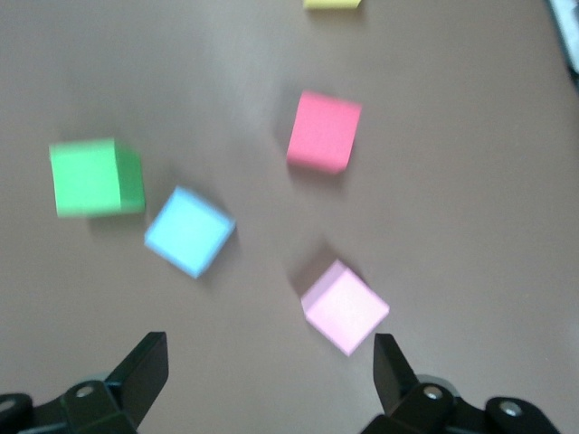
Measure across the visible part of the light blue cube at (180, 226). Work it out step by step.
Actual span ≈ 6.7 cm
Endpoints: (159, 212), (218, 251)
Apparent span = sqrt((218 - 159)^2 + (251 - 212)^2) = 71 px
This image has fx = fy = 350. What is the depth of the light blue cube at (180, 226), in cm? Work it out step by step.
Distance from the camera = focal length * actual span / apparent span = 350 * 6.7 / 71 = 33.0 cm
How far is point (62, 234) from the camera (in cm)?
38.9
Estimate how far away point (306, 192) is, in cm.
40.0
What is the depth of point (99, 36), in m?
0.385
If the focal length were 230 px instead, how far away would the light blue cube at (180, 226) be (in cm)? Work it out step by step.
Distance from the camera = focal length * actual span / apparent span = 230 * 6.7 / 71 = 21.7 cm
